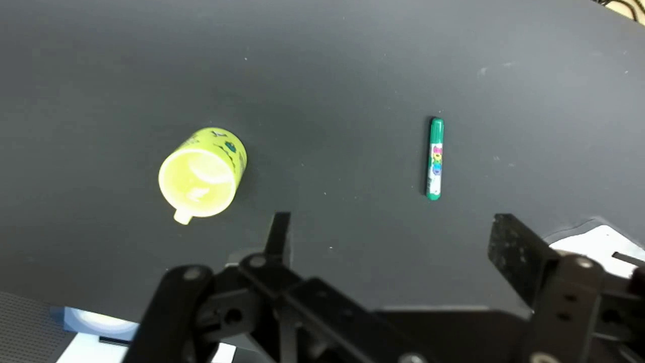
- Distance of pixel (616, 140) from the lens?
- 531 millimeters.
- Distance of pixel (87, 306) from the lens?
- 616 millimeters.
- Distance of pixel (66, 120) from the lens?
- 487 millimeters.
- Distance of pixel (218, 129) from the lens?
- 495 millimeters.
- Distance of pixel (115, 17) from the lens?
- 441 millimeters.
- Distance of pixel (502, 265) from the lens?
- 152 millimeters.
